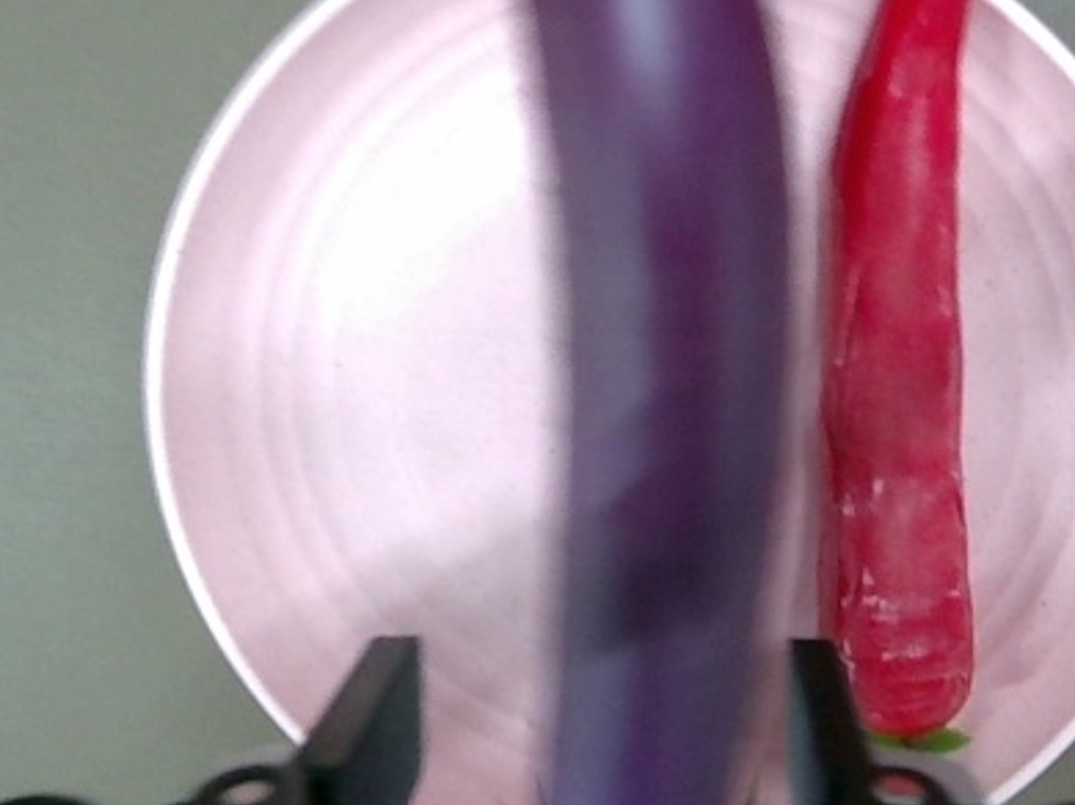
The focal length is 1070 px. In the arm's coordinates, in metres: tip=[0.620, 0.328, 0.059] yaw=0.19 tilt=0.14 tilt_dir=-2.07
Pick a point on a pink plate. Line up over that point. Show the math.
Pink plate: at (351, 329)
Going straight down, the gripper lands at: (602, 691)
Gap right in the picture ≈ -0.059 m
Gap up in the picture ≈ 0.043 m
Picture right, in the arm's axes = (cos(yaw), sin(yaw)) = (cos(0.19), sin(0.19)) = (0.982, 0.189)
Picture up, in the arm's axes = (-sin(yaw), cos(yaw)) = (-0.189, 0.982)
Move = gap right × picture right + gap up × picture up = -0.059 × (0.982, 0.189) + 0.043 × (-0.189, 0.982) = (-0.066, 0.031) m
New position = tip + move = (0.620, 0.328) + (-0.066, 0.031) = (0.554, 0.359) m
Distance to move = √((-0.066)² + 0.031²) = 0.073 m
Lined up before the move (within 0.02 m)? 0.073 ≥ 0.02, so no
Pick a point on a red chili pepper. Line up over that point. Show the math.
Red chili pepper: at (897, 607)
Going straight down, the gripper lands at: (602, 691)
Gap right in the picture ≈ 0.049 m
Gap up in the picture ≈ -0.003 m
Picture right, in the arm's axes = (cos(yaw), sin(yaw)) = (cos(0.19), sin(0.19)) = (0.982, 0.189)
Picture up, in the arm's axes = (-sin(yaw), cos(yaw)) = (-0.189, 0.982)
Move = gap right × picture right + gap up × picture up = 0.049 × (0.982, 0.189) + (-0.003) × (-0.189, 0.982) = (0.049, 0.006) m
New position = tip + move = (0.620, 0.328) + (0.049, 0.006) = (0.669, 0.334) m
Distance to move = √(0.049² + 0.006²) = 0.049 m
Lined up before the move (within 0.02 m)? 0.049 ≥ 0.02, so no
